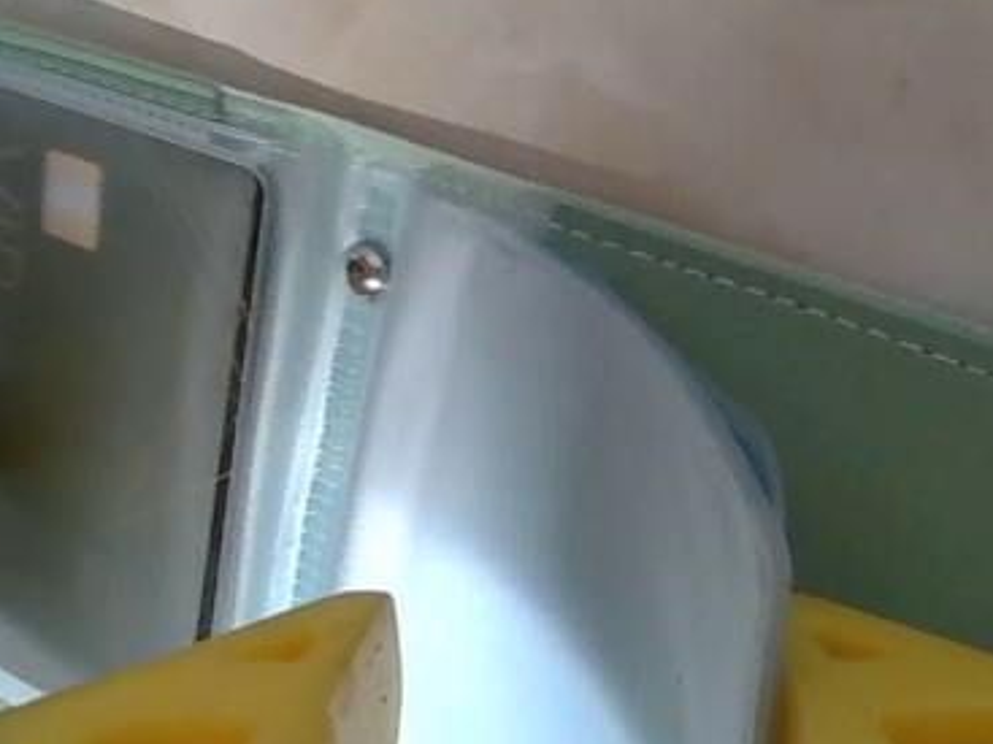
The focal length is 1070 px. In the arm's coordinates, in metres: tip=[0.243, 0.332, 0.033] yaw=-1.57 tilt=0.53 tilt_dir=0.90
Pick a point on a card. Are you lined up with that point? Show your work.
Card: pixel (101, 366)
Going straight down, the gripper lands at: (628, 575)
Error right in the picture ≈ -0.071 m
Error up in the picture ≈ 0.015 m
Picture right, in the arm's axes = (cos(yaw), sin(yaw)) = (cos(-1.57), sin(-1.57)) = (0.001, -1.000)
Picture up, in the arm's axes = (-sin(yaw), cos(yaw)) = (1.000, 0.001)
Move = error right · picture right + error up · picture up = -0.071 · (0.001, -1.000) + 0.015 · (1.000, 0.001) = (0.015, 0.071) m
Goal = tip + move = (0.243, 0.332) + (0.015, 0.071) = (0.258, 0.403) m
Distance to move = √(0.015² + 0.071²) = 0.073 m
Lined up (within 0.02 m)? 0.073 ≥ 0.02, so no
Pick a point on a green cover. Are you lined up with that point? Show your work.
Green cover: pixel (886, 420)
Going straight down, the gripper lands at: (628, 575)
Error right in the picture ≈ 0.023 m
Error up in the picture ≈ 0.016 m
Picture right, in the arm's axes = (cos(yaw), sin(yaw)) = (cos(-1.57), sin(-1.57)) = (0.001, -1.000)
Picture up, in the arm's axes = (-sin(yaw), cos(yaw)) = (1.000, 0.001)
Move = error right · picture right + error up · picture up = 0.023 · (0.001, -1.000) + 0.016 · (1.000, 0.001) = (0.016, -0.023) m
Goal = tip + move = (0.243, 0.332) + (0.016, -0.023) = (0.259, 0.309) m
Distance to move = √(0.016² + (-0.023)²) = 0.028 m
Lined up (within 0.02 m)? 0.028 ≥ 0.02, so no
